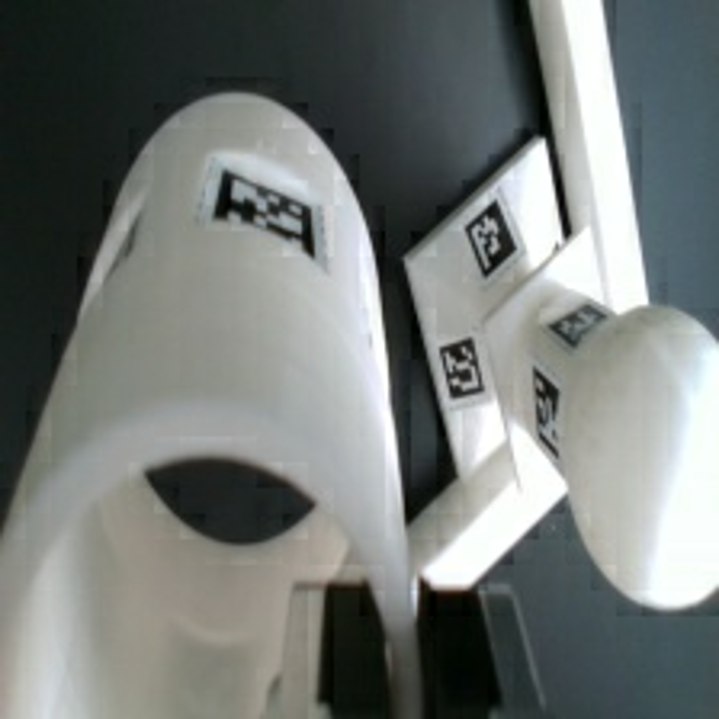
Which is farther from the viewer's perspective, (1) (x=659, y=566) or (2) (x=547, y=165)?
(2) (x=547, y=165)

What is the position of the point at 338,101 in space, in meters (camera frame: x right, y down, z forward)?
(-0.013, -0.073, 0.260)

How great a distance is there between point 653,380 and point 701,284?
203 millimetres

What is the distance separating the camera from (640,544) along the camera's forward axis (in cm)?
17.4

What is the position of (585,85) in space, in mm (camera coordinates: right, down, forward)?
(110, -75, 254)

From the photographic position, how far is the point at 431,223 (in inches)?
11.10

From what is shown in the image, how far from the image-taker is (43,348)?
0.247m

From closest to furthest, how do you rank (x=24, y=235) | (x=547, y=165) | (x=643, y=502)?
(x=643, y=502), (x=24, y=235), (x=547, y=165)

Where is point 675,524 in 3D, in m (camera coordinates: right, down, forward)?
(0.103, 0.032, 0.168)

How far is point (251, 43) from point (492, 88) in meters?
0.128

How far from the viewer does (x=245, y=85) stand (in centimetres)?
24.9

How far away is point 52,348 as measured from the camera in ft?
0.812

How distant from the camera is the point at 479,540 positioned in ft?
0.940

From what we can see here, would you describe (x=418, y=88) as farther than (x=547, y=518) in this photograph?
No

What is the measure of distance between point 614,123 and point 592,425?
0.124 metres

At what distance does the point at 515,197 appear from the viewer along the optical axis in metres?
0.279

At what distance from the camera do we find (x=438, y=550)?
28.5 cm

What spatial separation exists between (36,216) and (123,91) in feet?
0.171

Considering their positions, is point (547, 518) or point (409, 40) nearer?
point (409, 40)

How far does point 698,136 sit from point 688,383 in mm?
193

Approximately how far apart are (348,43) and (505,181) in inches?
3.77

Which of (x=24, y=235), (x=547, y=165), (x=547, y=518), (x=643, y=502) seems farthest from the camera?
(x=547, y=518)

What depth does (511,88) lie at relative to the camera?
0.916 ft
